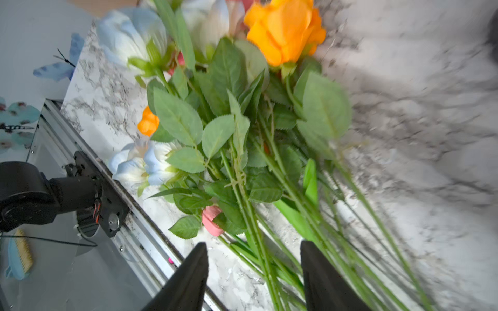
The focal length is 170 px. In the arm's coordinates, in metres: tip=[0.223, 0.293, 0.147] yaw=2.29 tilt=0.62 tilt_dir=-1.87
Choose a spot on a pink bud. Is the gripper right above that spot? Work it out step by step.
Pink bud: at (208, 221)
Where the gripper would land: (285, 207)
Gap right in the image ≈ -0.105 m
Gap up in the image ≈ -0.028 m
Image right, in the arm's axes = (cos(yaw), sin(yaw)) = (cos(2.29), sin(2.29)) = (-0.659, 0.752)
Image up, in the arm's axes = (-sin(yaw), cos(yaw)) = (-0.752, -0.659)
Move = gap right * image right + gap up * image up = -0.105 * (-0.659, 0.752) + (-0.028) * (-0.752, -0.659) = (0.090, -0.061) m
Goal = tip + move = (0.223, 0.293) + (0.090, -0.061) = (0.313, 0.232) m
Distance to move = sqrt(0.090^2 + (-0.061)^2) = 0.109 m
Lined up (within 0.02 m)? 0.109 >= 0.02, so no
